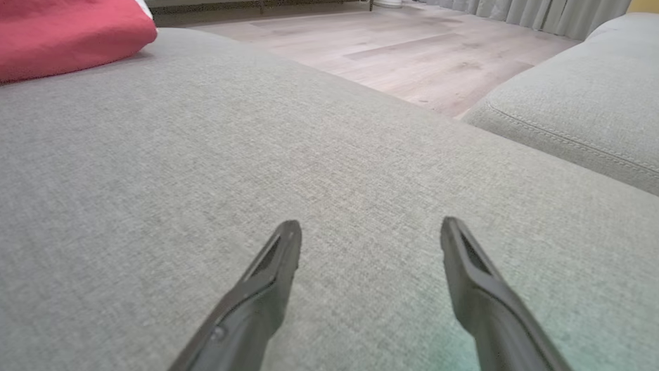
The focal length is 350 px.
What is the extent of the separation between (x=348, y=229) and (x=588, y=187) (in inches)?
6.07

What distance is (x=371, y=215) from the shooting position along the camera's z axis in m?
0.15

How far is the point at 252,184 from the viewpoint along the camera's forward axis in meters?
0.16

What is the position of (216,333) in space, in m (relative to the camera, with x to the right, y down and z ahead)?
(-0.022, 0.028, 0.068)

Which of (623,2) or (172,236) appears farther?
(623,2)

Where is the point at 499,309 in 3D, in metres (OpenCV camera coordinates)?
(0.036, 0.026, 0.068)

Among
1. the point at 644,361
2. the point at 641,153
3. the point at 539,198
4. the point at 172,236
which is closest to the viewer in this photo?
the point at 644,361

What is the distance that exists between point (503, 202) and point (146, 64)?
293mm

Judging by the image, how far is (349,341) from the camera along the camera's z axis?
99 mm

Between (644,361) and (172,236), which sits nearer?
(644,361)

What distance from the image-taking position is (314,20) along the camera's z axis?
235.7 cm

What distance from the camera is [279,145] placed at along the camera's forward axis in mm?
195

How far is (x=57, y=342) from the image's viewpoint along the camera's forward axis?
10.0 cm

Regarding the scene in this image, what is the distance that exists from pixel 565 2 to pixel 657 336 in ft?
11.64

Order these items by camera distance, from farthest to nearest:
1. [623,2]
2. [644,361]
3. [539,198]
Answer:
1. [623,2]
2. [539,198]
3. [644,361]

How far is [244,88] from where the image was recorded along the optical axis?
0.886 feet

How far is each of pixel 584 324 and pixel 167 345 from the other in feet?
0.42

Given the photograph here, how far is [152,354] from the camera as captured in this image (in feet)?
0.32

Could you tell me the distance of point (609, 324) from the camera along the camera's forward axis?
0.10m

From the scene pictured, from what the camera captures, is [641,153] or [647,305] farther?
[641,153]

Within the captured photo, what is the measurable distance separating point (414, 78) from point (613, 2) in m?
2.28

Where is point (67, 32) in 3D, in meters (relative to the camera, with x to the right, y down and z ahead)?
(-0.192, -0.112, 0.273)

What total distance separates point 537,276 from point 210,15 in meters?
2.47
